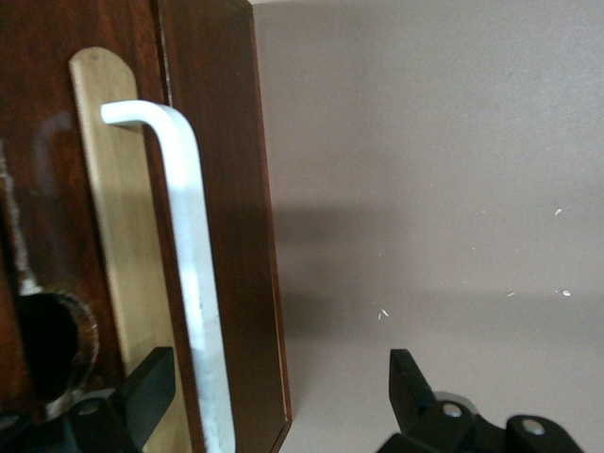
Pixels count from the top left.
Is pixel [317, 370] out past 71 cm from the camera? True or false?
false
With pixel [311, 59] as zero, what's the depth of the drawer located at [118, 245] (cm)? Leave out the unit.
-11.9
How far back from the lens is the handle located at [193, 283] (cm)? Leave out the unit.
13.7
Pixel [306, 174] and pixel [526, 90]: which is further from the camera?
pixel [306, 174]
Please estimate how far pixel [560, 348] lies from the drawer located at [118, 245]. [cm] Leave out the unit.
27.7
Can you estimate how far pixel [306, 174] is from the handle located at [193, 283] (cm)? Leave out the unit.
16.0
